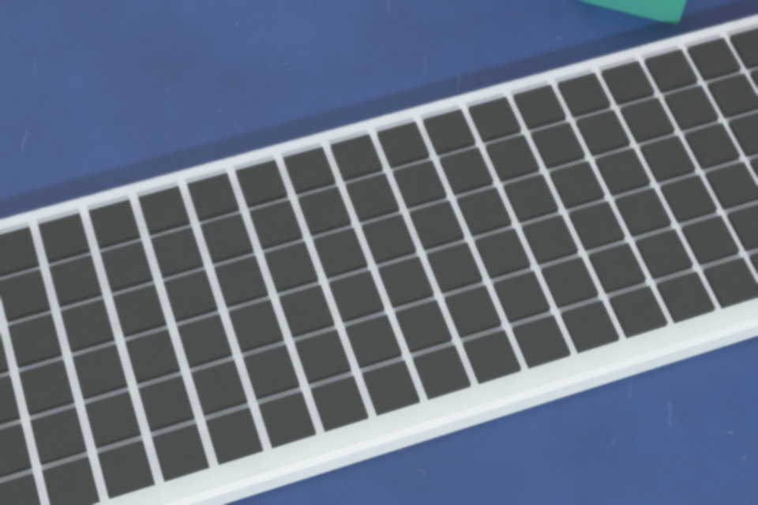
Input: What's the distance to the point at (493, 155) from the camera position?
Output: 53.3 cm
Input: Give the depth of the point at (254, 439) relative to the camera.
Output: 47.4 cm
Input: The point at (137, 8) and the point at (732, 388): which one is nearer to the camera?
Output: the point at (732, 388)
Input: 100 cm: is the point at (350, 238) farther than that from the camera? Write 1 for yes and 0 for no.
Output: 0
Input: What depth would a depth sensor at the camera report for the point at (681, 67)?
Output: 55.5 cm
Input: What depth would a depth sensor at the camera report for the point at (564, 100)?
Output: 54.9 cm
